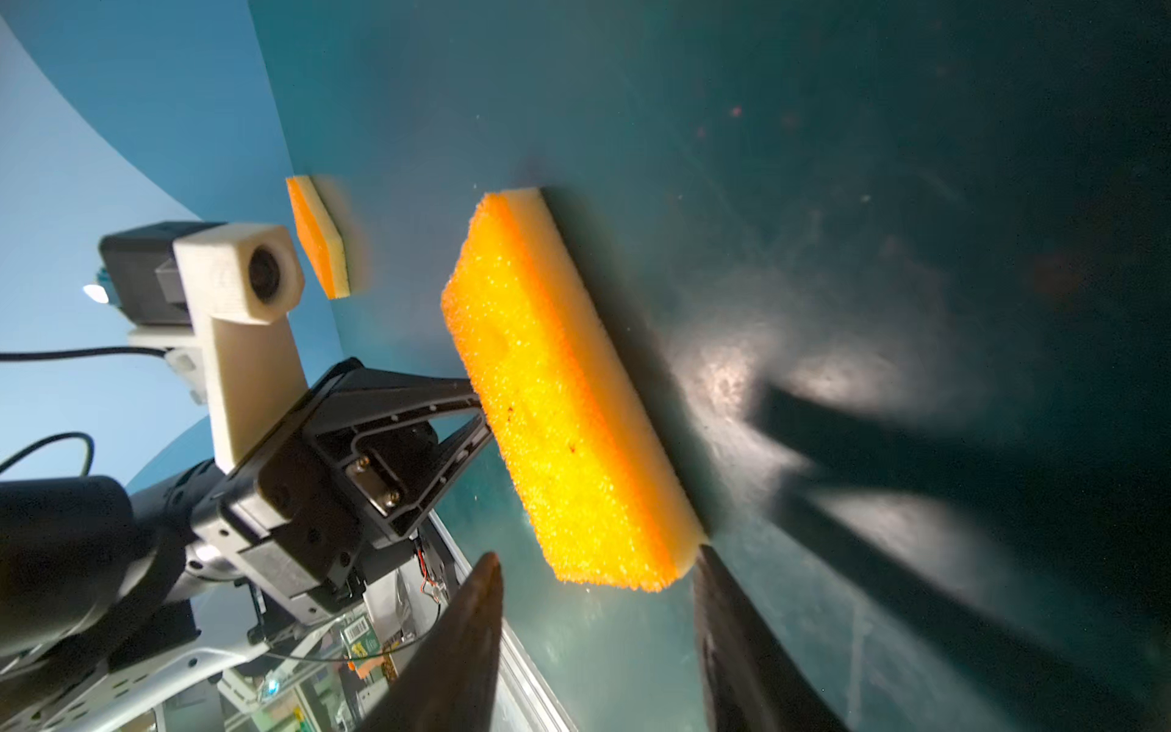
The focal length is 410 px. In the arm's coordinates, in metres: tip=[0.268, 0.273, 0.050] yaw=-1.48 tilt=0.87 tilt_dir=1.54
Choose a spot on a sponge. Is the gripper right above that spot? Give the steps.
Sponge: pixel (615, 524)
Where the gripper would land: (657, 514)
Error right in the image: about -0.010 m
Error up in the image: about -0.007 m
Image right, in the arm's axes = (cos(yaw), sin(yaw)) = (cos(-1.48), sin(-1.48)) = (0.091, -0.996)
Image up, in the arm's axes = (-sin(yaw), cos(yaw)) = (0.996, 0.091)
Move = error right * image right + error up * image up = -0.010 * (0.091, -0.996) + (-0.007) * (0.996, 0.091) = (-0.008, 0.009) m
New position = tip + move = (0.268, 0.273) + (-0.008, 0.009) = (0.260, 0.282) m
Distance to move = sqrt((-0.008)^2 + 0.009^2) = 0.012 m
Lined up (within 0.02 m)? 0.012 < 0.02, so yes
